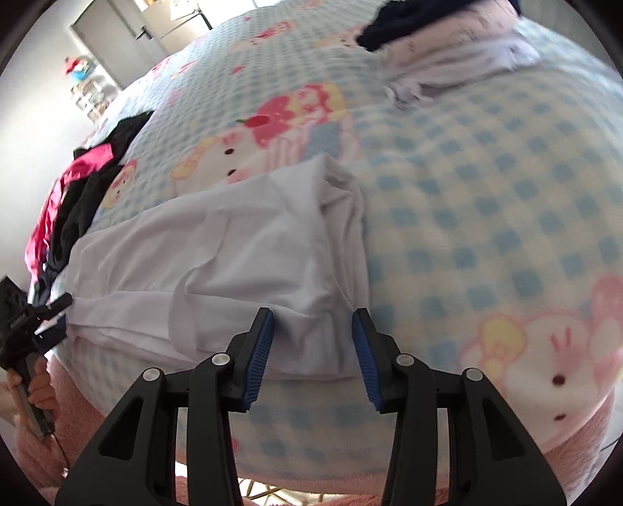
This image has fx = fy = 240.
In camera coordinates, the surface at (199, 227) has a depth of 160 mm.
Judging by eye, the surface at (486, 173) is 123 mm from the camera.
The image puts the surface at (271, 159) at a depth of 214 mm.
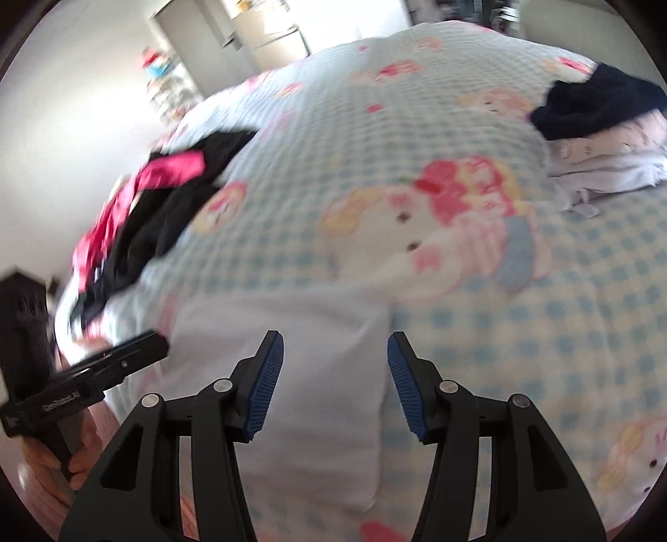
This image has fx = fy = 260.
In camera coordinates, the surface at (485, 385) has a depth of 130 mm.
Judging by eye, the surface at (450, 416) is 62 mm from the camera.
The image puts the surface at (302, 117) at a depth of 499 mm.
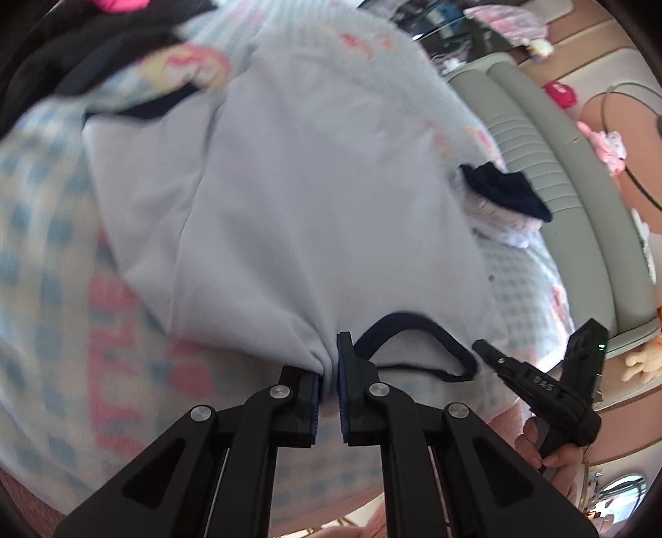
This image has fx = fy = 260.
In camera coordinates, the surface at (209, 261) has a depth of 113 mm.
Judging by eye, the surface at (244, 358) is 126 mm from the camera.
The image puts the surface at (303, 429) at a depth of 67 mm.
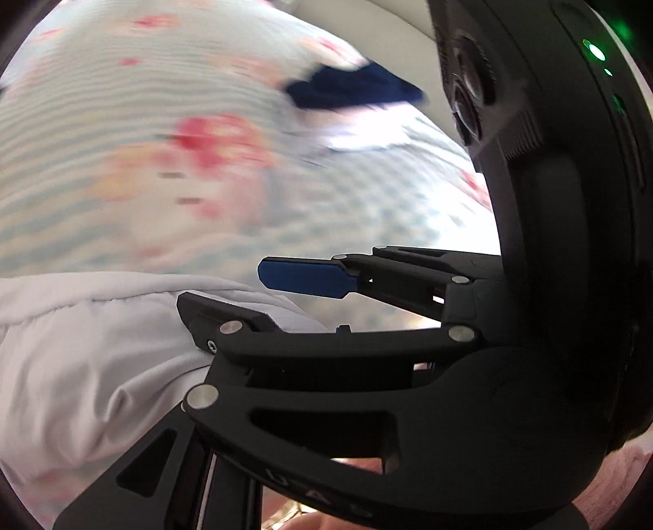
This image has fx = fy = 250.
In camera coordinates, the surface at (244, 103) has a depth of 318 mm.
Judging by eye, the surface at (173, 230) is 193 mm from the camera.
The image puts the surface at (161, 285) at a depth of 143 mm.
